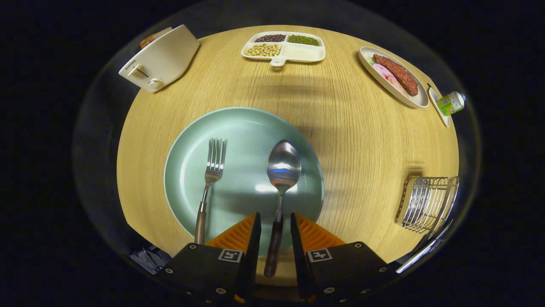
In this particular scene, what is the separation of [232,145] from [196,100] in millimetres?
129

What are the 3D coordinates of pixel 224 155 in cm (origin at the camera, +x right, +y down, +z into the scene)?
(-6.6, -0.4, 17.3)

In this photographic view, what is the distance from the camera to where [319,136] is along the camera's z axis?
17.8 cm

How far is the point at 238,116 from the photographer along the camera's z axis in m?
0.163

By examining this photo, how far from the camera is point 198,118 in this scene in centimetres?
15.2

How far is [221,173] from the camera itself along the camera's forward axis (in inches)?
6.73

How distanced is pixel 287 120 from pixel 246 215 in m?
0.156

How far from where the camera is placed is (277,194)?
6.52 inches

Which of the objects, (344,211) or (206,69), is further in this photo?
(206,69)

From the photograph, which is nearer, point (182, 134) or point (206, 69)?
point (182, 134)

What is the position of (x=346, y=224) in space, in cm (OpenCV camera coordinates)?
(10.3, 10.9, 16.3)

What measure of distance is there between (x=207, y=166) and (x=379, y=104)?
29.2 centimetres

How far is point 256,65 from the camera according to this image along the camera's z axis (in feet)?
0.640

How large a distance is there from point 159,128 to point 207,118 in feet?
0.475

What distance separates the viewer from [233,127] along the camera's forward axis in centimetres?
17.2

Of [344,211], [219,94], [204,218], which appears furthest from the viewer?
[219,94]

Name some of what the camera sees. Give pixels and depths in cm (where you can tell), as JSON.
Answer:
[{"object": "pale green plate", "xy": [238, 128], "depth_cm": 17.2}, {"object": "fork", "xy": [208, 183], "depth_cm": 16.5}, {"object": "wooden table", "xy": [362, 141], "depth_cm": 17.2}, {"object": "spoon", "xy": [280, 187], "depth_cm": 15.6}, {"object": "wire cutlery holder", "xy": [427, 202]}]

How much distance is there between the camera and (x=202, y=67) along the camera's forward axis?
206 mm
